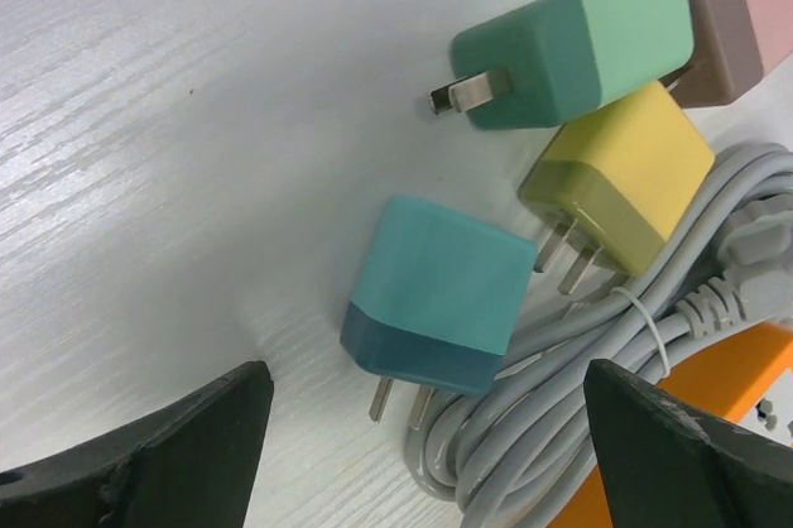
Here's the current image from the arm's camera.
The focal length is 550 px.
**Suppose the teal plug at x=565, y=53 and the orange power strip were aligned directly in front of the lens, one behind the other. Which would be hidden, the teal plug or the orange power strip?**
The orange power strip.

**Would swinging the camera left bring the teal plug closer to the middle of the image?**
No.

**Suppose scene points in front of the lens get negative z values. Which object's z is the maximum of the two, the teal plug or the orange power strip?**
The teal plug.

**If a pan meant to centre the teal plug went the right way but far too far, which edge of the view would the teal plug drift toward, right or left?**
Left.

**If I draw an arrow from the gripper to the orange power strip, does it point right or left?**
Right.

**Relative to the orange power strip, does the gripper go toward or away from it when sliding slightly right in the camera's view?**
Toward.

